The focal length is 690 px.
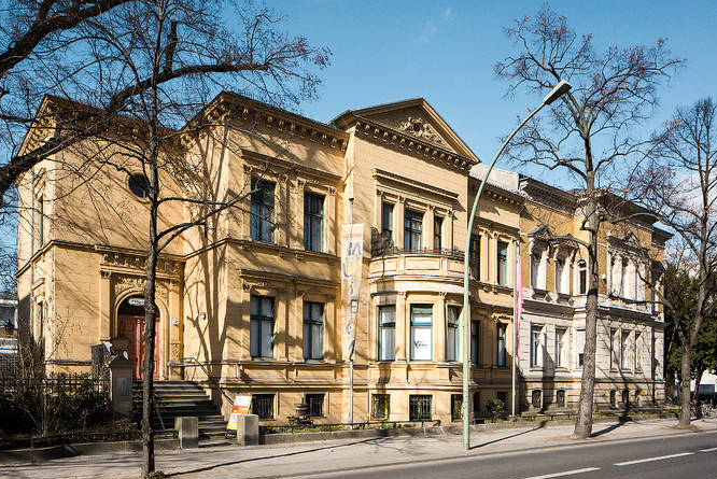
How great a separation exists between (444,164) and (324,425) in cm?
1401

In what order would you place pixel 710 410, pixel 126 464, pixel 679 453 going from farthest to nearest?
pixel 710 410 → pixel 679 453 → pixel 126 464

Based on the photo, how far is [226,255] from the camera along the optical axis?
78.0 ft

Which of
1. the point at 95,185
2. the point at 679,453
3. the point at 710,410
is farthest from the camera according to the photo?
the point at 710,410

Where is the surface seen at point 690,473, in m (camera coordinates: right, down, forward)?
(7.27, 5.12, 15.08)

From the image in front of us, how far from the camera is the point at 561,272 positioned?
38.9 meters

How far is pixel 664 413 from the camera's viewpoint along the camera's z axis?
37.1 m

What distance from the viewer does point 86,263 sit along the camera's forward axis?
919 inches

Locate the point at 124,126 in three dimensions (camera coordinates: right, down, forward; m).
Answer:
(-5.33, -2.57, 15.60)

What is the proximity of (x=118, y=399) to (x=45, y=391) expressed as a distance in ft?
8.70

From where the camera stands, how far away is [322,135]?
26902 millimetres

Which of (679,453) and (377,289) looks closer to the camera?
(679,453)

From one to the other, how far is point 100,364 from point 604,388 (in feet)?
97.5

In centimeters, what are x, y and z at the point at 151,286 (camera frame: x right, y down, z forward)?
(-416, 95, 1374)

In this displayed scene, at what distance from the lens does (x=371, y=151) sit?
1104 inches

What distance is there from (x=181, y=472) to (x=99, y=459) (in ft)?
9.12

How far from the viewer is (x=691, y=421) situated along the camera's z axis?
117ft

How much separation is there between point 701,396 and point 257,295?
1946 inches

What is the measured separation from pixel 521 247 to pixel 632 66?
1353 centimetres

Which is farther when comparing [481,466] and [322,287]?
[322,287]

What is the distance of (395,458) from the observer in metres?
17.2

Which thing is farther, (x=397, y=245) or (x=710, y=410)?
(x=710, y=410)

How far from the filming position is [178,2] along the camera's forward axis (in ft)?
47.2
